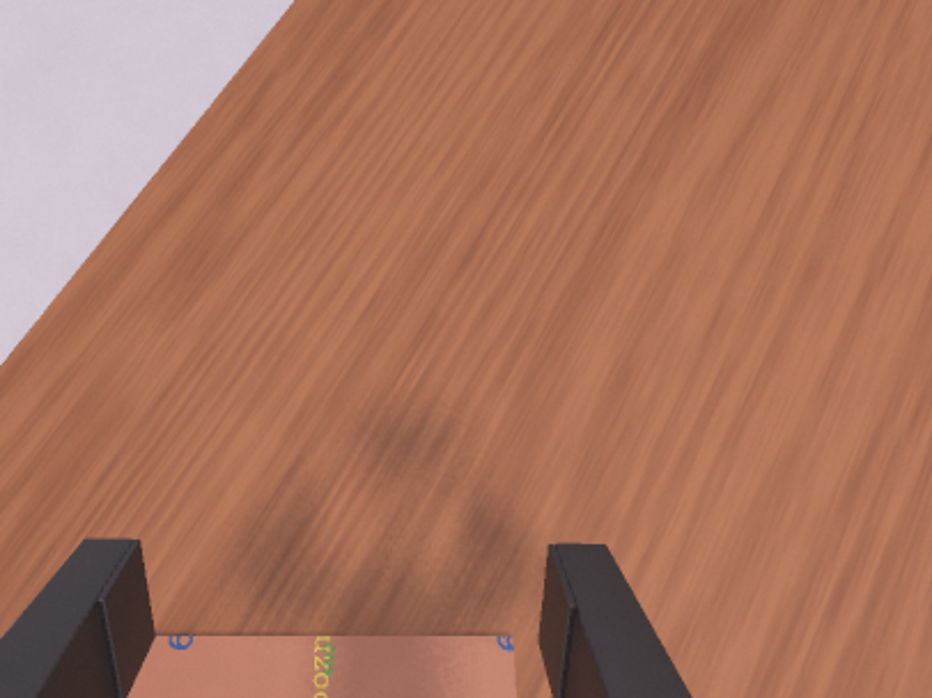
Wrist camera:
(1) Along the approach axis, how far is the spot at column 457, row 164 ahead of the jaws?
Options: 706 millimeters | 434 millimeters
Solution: 434 millimeters
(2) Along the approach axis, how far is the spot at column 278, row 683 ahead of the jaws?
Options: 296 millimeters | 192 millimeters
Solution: 192 millimeters
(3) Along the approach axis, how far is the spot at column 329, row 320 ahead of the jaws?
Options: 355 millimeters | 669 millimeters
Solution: 355 millimeters
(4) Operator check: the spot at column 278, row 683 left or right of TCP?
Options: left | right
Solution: left
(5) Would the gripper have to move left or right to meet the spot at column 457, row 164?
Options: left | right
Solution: right
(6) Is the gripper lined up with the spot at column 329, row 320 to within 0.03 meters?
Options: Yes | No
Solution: No
